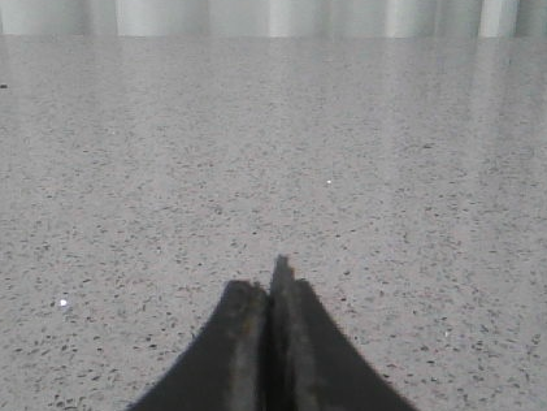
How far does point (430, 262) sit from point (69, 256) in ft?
0.537

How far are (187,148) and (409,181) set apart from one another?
0.471 ft

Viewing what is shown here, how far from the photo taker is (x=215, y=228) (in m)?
0.315

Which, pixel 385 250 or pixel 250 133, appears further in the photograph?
pixel 250 133

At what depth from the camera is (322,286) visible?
0.885 ft

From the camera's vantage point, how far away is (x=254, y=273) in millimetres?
279

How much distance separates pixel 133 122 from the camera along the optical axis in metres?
0.459

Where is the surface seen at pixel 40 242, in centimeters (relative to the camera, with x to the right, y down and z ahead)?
(-11.1, 1.8, 30.5)

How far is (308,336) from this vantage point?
0.314ft

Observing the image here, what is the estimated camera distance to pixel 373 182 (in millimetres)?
363

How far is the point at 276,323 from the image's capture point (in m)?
0.110

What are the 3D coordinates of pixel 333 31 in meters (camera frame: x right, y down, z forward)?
(0.069, -0.201, 0.732)

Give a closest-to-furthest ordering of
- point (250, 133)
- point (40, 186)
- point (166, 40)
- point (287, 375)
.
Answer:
point (287, 375)
point (40, 186)
point (250, 133)
point (166, 40)

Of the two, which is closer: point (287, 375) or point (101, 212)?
point (287, 375)

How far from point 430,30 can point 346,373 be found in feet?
2.285

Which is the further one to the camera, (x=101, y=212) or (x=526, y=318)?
(x=101, y=212)

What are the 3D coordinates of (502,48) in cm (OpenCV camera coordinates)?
(23.6, -16.2, 65.7)

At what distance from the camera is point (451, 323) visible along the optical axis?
0.248 m

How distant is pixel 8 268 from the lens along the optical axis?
28.4cm

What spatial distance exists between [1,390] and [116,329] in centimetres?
4.5

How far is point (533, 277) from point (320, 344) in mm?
210

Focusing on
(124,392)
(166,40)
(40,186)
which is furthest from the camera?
(166,40)
